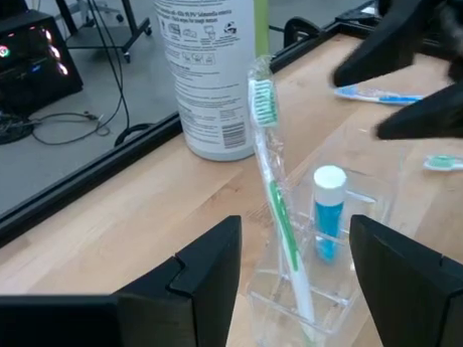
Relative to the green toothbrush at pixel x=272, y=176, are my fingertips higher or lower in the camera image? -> lower
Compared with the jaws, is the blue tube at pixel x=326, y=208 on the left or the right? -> right
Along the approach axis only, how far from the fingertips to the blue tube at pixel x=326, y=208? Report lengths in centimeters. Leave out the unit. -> 11.7
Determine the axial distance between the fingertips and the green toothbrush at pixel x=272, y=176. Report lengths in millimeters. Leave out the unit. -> 98
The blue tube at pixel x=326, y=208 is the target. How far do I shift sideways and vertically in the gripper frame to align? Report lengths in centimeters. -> 3.5 to the right, 5.3 down
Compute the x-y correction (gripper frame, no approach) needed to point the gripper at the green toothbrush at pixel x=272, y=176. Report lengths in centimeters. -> 0.5 to the left, 2.0 down
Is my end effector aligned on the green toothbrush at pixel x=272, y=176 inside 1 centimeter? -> no
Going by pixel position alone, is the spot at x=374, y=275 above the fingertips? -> no
